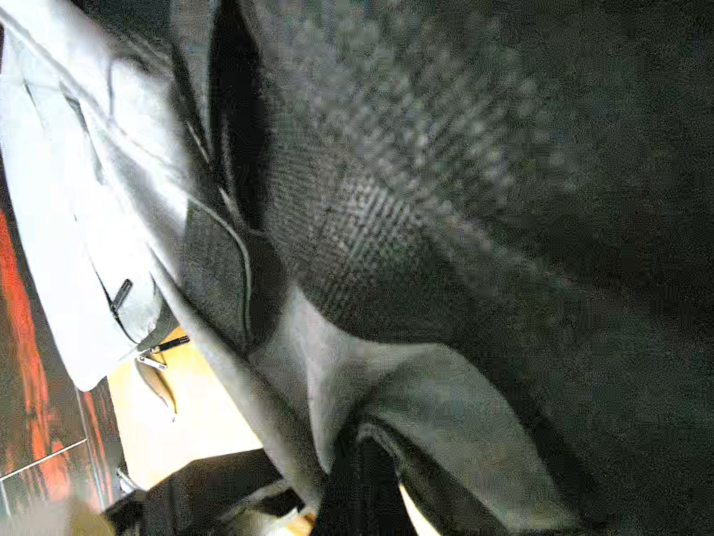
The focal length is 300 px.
For this image, determine the depth of the point at (124, 356). Round it. Around 12 inches
How far is the point at (124, 356) located from the point at (16, 256)? Round it. Around 19 inches
How far off is the point at (16, 256) from whoever took this picture? Round it. Around 22 inches
